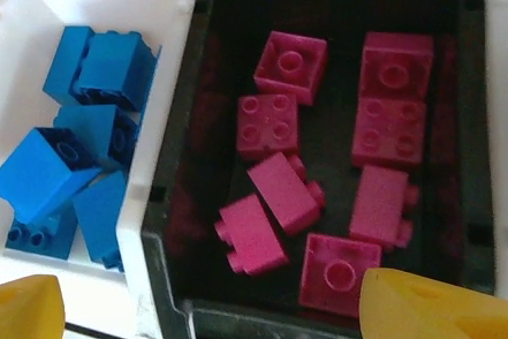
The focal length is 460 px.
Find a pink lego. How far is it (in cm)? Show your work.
Position in the image: (293, 61)
Edges: (262, 56), (321, 75)
Span in the image = sqrt((321 - 262)^2 + (75 - 56)^2) = 62 px
Real span ≈ 3.4 cm
Distance from the camera = focal length * real span / span in the image = 460 * 3.4 / 62 = 25.2 cm
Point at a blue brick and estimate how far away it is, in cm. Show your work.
Position in the image: (50, 167)
Edges: (6, 201), (78, 141)
Span in the image = sqrt((78 - 6)^2 + (201 - 141)^2) = 94 px
Real span ≈ 4.7 cm
Distance from the camera = focal length * real span / span in the image = 460 * 4.7 / 94 = 23.0 cm
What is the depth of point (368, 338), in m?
0.089
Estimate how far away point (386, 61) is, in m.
0.226
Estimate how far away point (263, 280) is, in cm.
22.4
